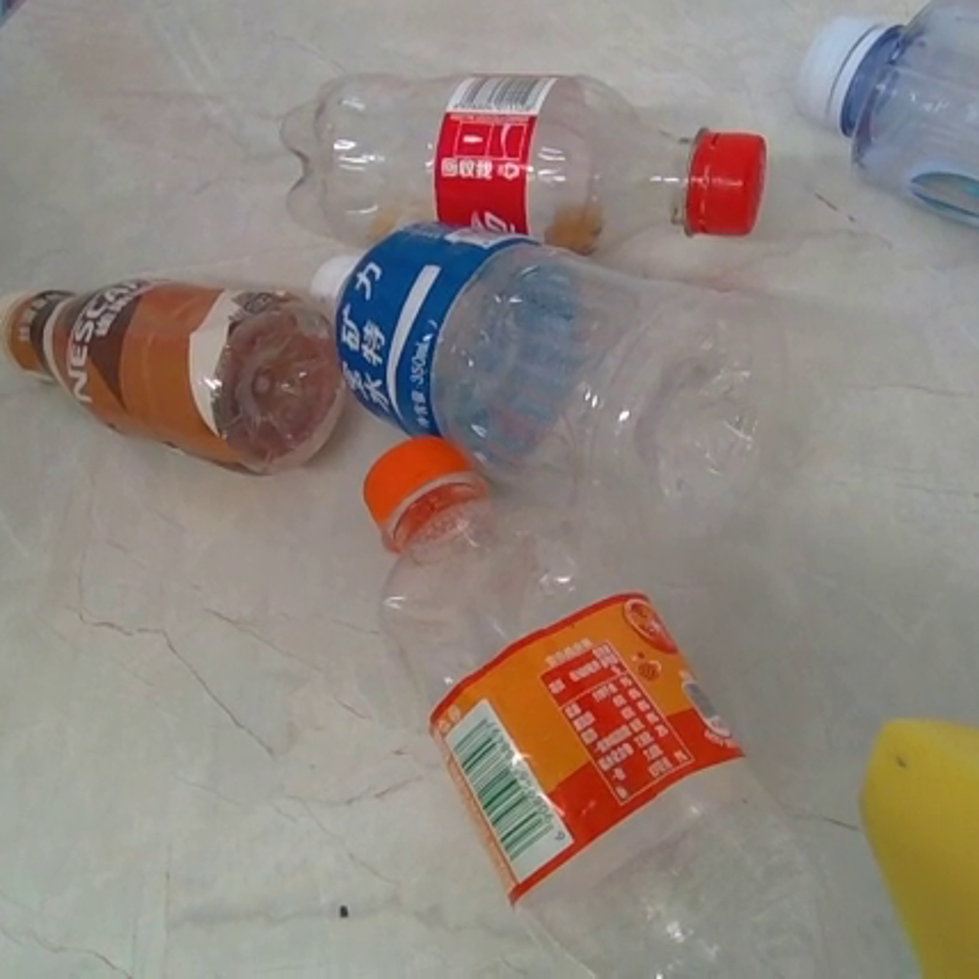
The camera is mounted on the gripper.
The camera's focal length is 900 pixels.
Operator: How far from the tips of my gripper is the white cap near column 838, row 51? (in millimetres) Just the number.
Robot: 265
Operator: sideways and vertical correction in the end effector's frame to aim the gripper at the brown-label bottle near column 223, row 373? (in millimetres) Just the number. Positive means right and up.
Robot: (-52, -25)
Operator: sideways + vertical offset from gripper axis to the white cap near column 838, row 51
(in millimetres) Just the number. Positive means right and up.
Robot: (129, 57)
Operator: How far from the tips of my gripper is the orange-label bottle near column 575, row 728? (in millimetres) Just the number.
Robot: 95
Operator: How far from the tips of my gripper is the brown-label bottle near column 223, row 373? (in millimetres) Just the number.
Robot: 177
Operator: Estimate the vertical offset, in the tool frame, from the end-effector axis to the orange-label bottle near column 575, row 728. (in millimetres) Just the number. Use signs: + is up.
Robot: -59
